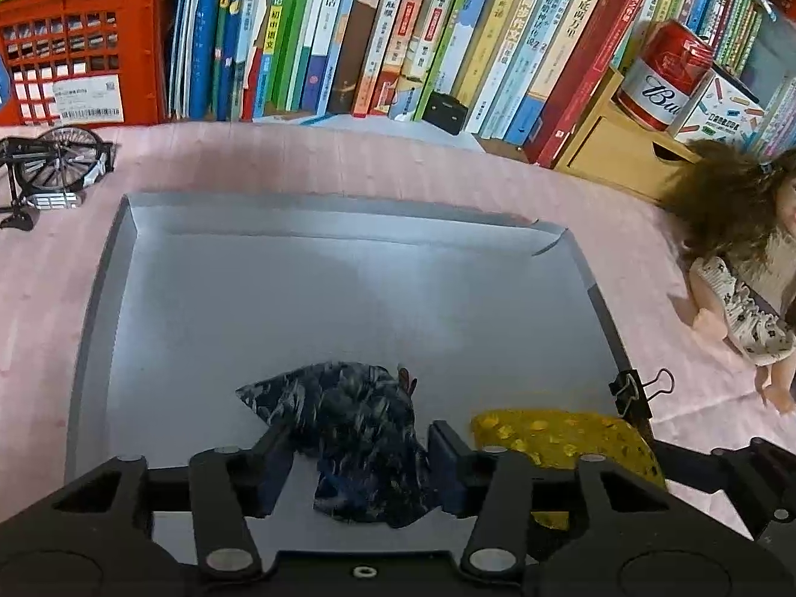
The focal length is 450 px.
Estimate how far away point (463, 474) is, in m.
0.100
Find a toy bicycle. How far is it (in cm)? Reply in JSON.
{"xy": [54, 166], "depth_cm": 24.4}
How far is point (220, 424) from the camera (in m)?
0.204
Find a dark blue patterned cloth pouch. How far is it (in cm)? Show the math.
Pixel: (352, 413)
Edge pixels: (304, 367), (411, 522)
Size in pixels = sqrt((411 - 304)^2 + (522 - 367)^2) = 188 px
True size: about 8.9 cm
Distance = focal length * true size / size in pixels = 450 * 8.9 / 188 = 21.3 cm
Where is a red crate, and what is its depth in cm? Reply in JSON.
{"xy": [107, 24], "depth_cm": 22.2}
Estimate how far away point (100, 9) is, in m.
0.207
